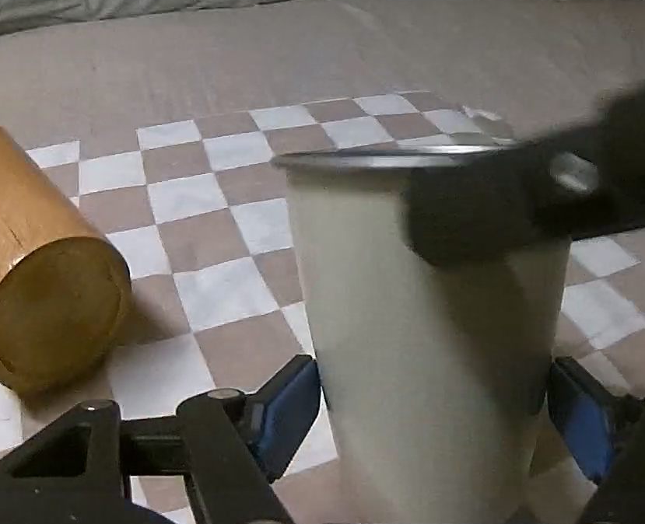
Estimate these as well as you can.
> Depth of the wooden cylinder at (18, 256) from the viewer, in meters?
0.172 meters.
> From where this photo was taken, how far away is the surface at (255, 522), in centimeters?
6.8 centimeters.
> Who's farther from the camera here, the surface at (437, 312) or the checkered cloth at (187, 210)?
The checkered cloth at (187, 210).
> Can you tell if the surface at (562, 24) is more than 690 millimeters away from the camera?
Yes.
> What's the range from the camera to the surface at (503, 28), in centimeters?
84.6 centimeters.
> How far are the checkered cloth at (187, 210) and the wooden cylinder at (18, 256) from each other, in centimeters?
13.4 centimeters.
